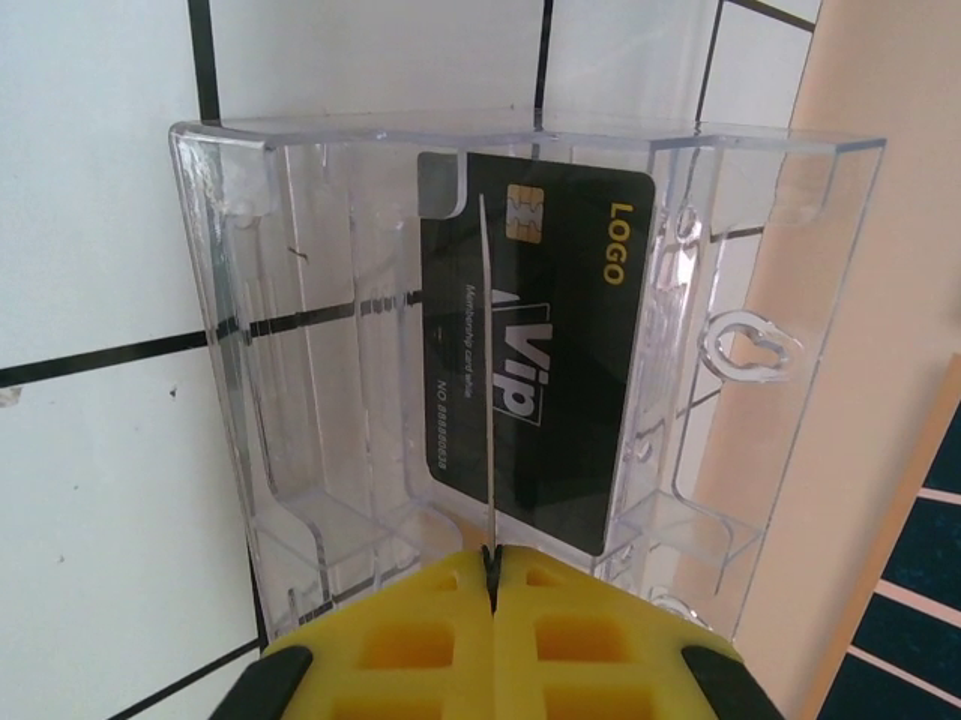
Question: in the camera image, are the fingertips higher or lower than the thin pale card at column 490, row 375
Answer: lower

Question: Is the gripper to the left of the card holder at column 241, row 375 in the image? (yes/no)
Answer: no

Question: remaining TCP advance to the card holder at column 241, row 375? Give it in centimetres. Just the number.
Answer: 5.9

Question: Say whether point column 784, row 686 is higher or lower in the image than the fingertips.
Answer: lower

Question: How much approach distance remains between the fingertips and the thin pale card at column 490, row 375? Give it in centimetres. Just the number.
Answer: 5.5

